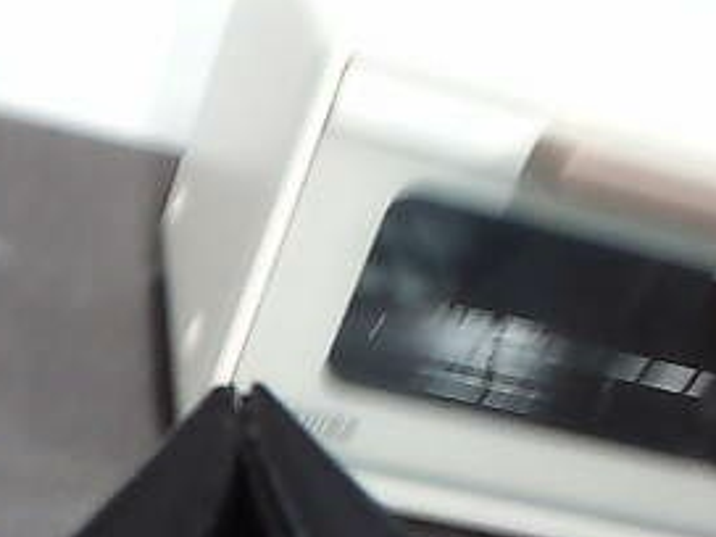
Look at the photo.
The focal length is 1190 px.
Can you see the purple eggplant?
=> no
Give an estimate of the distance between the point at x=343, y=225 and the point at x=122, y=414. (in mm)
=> 152 mm
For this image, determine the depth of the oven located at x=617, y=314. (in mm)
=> 473 mm
